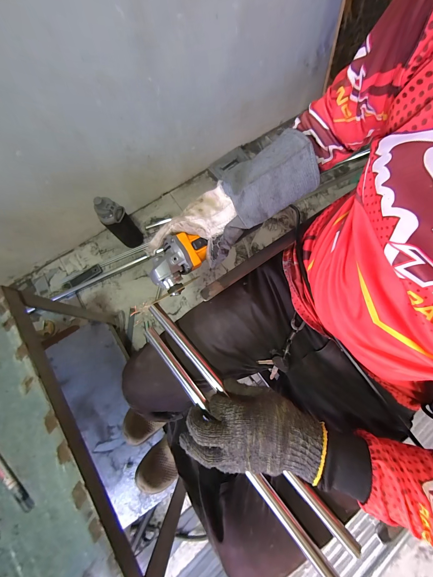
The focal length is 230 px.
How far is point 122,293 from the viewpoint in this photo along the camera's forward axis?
983 millimetres

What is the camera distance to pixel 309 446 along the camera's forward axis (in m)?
0.268

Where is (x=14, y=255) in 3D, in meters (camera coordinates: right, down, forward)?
(-0.807, -0.131, 0.915)

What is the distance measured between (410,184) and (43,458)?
60.5cm

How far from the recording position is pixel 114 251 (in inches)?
41.38

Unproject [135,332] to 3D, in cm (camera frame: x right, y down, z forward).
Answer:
(-34.2, 18.5, 96.6)

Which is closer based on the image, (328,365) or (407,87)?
(407,87)

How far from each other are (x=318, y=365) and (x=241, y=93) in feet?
3.630

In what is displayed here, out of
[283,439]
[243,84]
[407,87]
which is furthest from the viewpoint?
[243,84]

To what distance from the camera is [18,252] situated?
35.90 inches

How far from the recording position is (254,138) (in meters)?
1.189

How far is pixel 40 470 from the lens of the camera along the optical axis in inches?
14.54

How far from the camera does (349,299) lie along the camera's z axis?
283 millimetres

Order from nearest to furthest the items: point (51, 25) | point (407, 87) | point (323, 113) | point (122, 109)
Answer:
point (407, 87) → point (323, 113) → point (51, 25) → point (122, 109)

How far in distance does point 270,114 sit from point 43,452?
147.9cm

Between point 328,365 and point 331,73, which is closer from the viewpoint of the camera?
point 328,365

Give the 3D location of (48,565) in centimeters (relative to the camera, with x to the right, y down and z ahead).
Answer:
(-24.9, 41.0, 33.9)

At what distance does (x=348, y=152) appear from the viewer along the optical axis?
0.361 meters

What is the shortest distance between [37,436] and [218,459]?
0.322m

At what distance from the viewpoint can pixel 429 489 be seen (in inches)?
9.21

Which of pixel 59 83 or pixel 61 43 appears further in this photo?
pixel 59 83

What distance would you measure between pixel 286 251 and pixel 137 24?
70.2 cm

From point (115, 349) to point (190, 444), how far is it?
0.610 m
